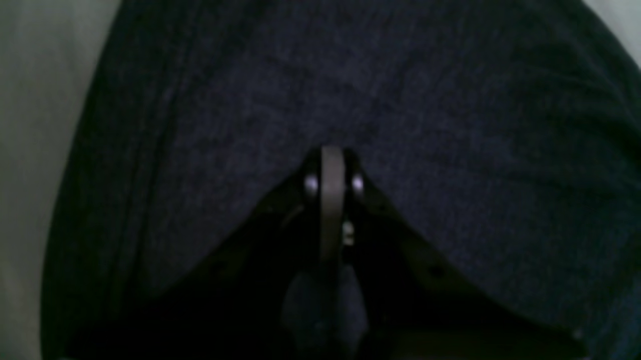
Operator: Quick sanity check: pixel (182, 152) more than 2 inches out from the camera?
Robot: Yes
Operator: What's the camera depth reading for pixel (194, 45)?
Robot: Roughly 4.1 inches
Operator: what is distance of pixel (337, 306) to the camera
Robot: Roughly 4.2 inches
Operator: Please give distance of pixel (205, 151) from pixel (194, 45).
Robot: Roughly 1.6 inches
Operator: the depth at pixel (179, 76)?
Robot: Roughly 4.1 inches
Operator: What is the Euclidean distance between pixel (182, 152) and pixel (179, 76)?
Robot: Roughly 1.2 inches
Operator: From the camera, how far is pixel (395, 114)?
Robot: Roughly 4.8 inches
